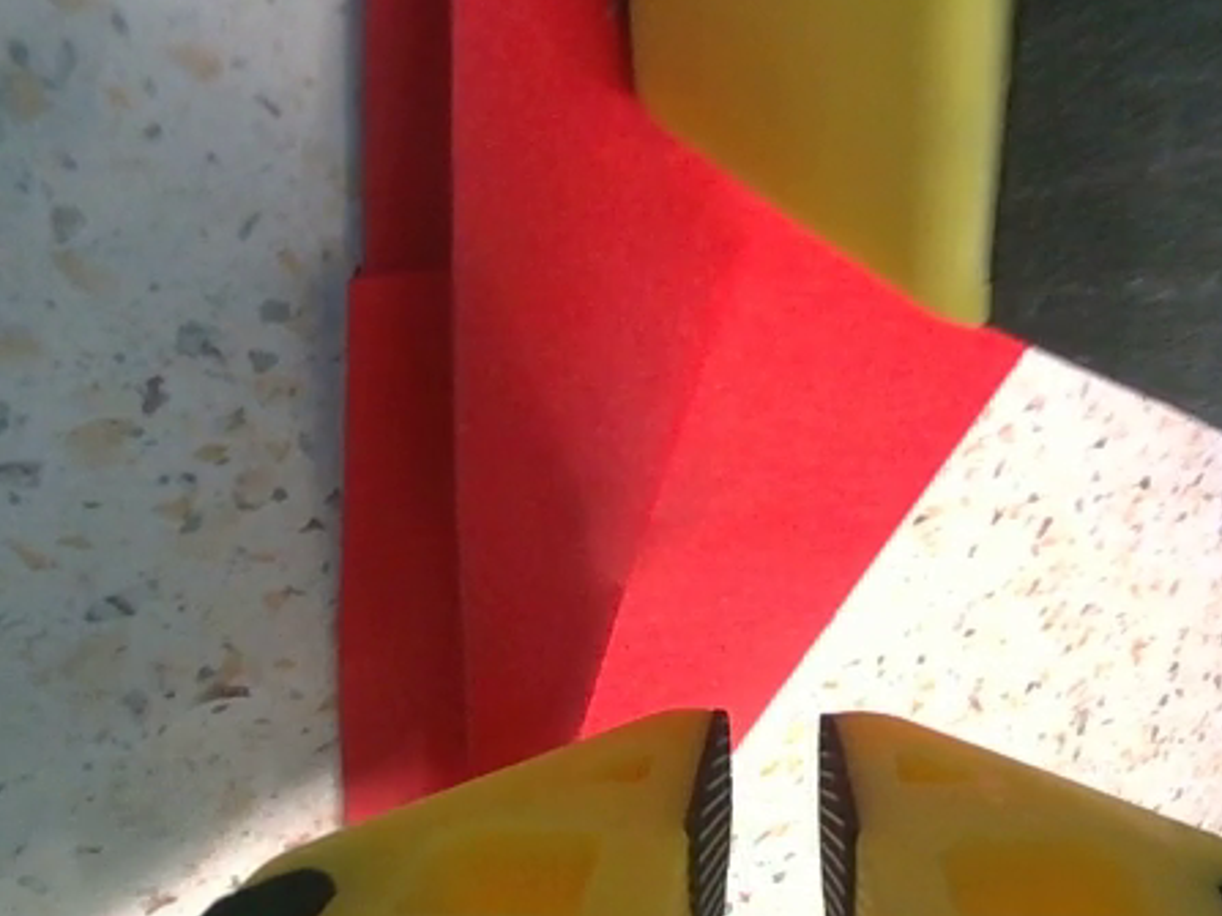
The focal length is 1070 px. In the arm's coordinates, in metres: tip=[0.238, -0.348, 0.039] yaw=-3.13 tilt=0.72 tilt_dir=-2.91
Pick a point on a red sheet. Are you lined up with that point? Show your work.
Red sheet: at (690, 414)
Where the gripper would land if lowered vertically: (616, 636)
Offset right in the picture ~ 0.010 m
Offset up in the picture ~ 0.023 m
Picture right, in the arm's axes = (cos(yaw), sin(yaw)) = (cos(-3.13), sin(-3.13)) = (-1.000, -0.012)
Picture up, in the arm's axes = (-sin(yaw), cos(yaw)) = (0.012, -1.000)
Move = offset right * picture right + offset up * picture up = 0.010 * (-1.000, -0.012) + 0.023 * (0.012, -1.000) = (-0.010, -0.023) m
New position = tip + move = (0.238, -0.348) + (-0.010, -0.023) = (0.228, -0.371) m
Distance to move = sqrt((-0.010)**2 + (-0.023)**2) = 0.025 m
Lined up (within 0.02 m)? 0.025 >= 0.02, so no
